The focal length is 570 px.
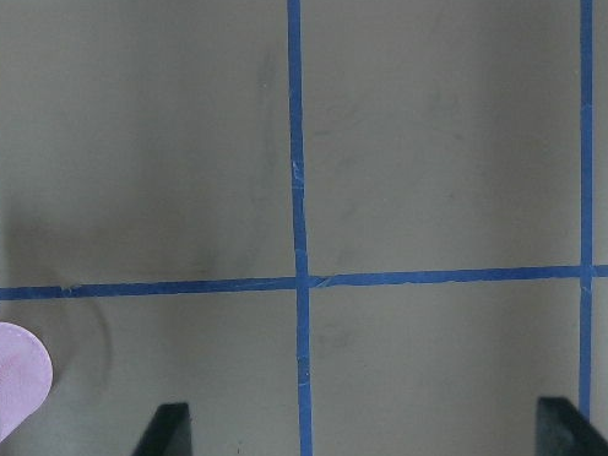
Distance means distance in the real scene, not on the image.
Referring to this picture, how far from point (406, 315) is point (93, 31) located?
0.33m

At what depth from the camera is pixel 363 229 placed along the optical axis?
1.510 feet

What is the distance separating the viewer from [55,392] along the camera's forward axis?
466mm

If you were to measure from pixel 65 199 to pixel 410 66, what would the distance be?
0.29 meters

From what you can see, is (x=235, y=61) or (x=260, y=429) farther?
(x=260, y=429)

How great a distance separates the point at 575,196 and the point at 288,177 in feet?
0.78

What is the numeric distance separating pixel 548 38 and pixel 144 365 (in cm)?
41.8

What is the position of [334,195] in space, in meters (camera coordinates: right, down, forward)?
(0.024, -0.026, 0.456)

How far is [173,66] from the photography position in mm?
438

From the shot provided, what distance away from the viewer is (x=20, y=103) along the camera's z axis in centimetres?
43.7

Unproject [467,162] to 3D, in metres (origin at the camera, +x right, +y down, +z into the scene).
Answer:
(0.132, -0.053, 0.457)

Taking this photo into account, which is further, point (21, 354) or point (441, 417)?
point (441, 417)

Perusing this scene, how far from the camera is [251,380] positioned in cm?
47.2

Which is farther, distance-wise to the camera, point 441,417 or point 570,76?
point 441,417

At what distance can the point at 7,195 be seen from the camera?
44.5cm

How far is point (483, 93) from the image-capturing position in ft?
1.48

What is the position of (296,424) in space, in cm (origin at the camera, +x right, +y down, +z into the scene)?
(-0.7, 16.3, 47.8)

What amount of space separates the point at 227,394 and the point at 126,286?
12.0cm

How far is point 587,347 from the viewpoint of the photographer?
0.48 meters

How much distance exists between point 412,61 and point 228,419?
326 mm

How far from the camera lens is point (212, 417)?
474 mm
